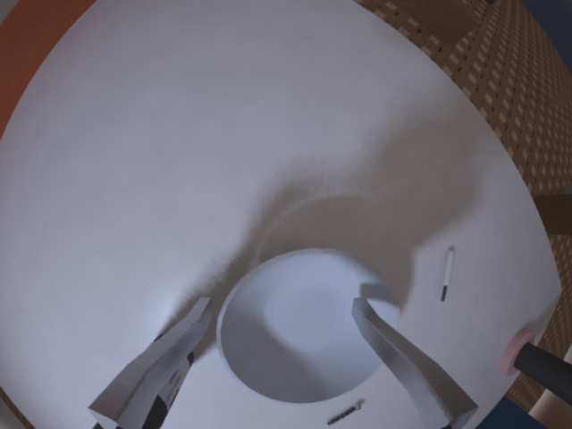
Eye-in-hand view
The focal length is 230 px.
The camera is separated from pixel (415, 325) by 194 millimeters.
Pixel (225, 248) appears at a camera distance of 182 millimeters.
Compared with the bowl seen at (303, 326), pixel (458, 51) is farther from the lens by 674 millimeters.
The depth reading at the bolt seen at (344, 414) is 185 millimeters.
